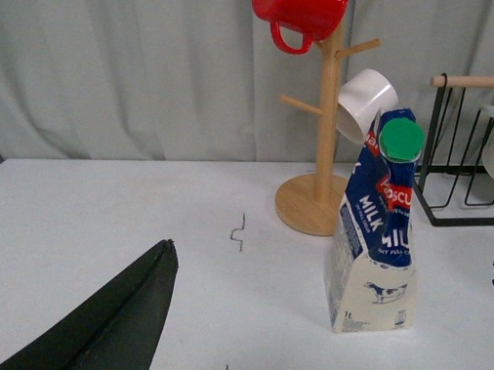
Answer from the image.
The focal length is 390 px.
1. Need the left-right offset of the milk seen at [376, 236] wrt the fingertips.
right: 0.058 m
2. Project the fingertip-to-milk seen at [376, 236] vector onto the approach axis: how long is it?
0.162 m
